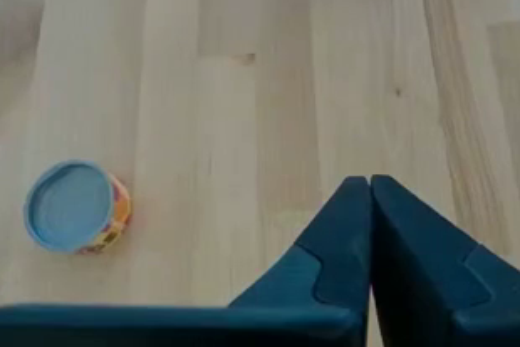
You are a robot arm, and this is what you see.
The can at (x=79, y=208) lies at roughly 37.8 centimeters from the camera.
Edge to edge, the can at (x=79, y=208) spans 7.1 centimeters.
